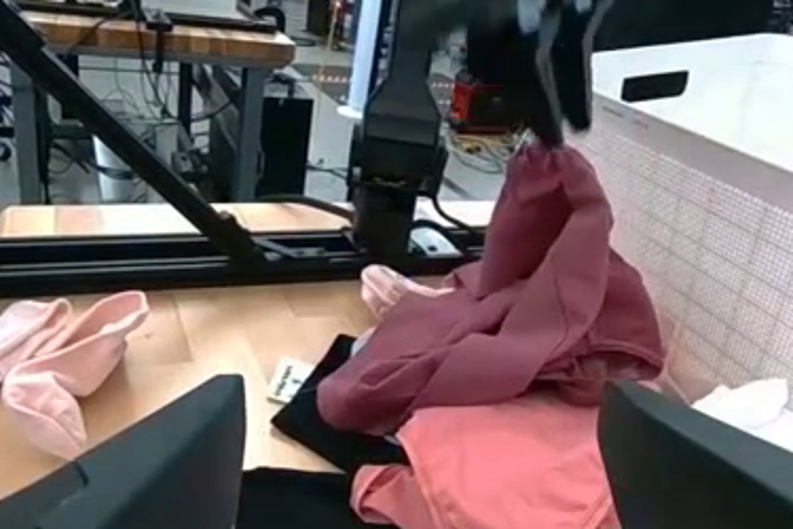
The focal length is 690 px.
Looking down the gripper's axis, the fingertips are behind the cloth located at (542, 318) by 27.5cm.
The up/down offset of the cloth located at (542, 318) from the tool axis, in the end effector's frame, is 9.6cm down.
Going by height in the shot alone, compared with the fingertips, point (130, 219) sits higher.
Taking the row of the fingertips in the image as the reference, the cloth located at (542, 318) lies above it.
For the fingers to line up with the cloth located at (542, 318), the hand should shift 9.2cm right.
